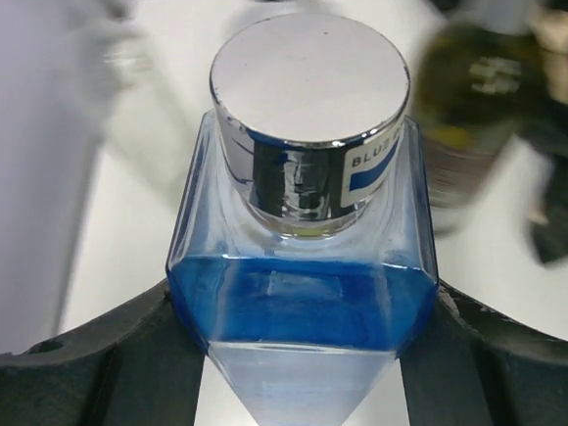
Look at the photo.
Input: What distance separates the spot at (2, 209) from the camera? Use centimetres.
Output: 40.4
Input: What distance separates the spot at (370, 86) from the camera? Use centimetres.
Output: 7.2
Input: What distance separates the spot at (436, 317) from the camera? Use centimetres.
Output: 9.4
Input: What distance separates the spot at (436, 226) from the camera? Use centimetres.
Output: 34.1
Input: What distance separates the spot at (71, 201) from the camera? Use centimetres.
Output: 48.4
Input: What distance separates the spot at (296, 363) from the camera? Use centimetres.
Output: 10.7
